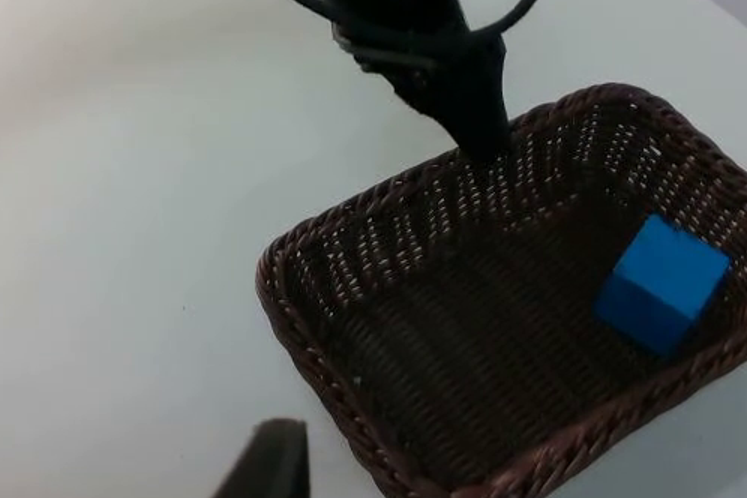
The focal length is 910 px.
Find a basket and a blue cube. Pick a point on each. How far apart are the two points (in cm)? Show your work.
Basket: at (429, 305), depth ≈ 56.0 cm
Blue cube: at (669, 272), depth ≈ 51.5 cm
Gap in the image plane ≈ 13.2 cm
Depth gap = 56.0 - 51.5 = 4.5 cm
Straight-line distance = sqrt(gap in the image plane^2 + depth gap^2) = sqrt(13.2^2 + 4.5^2) = 13.9 cm
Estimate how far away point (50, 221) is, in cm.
59.4
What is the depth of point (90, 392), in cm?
52.5
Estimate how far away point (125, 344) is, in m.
0.544
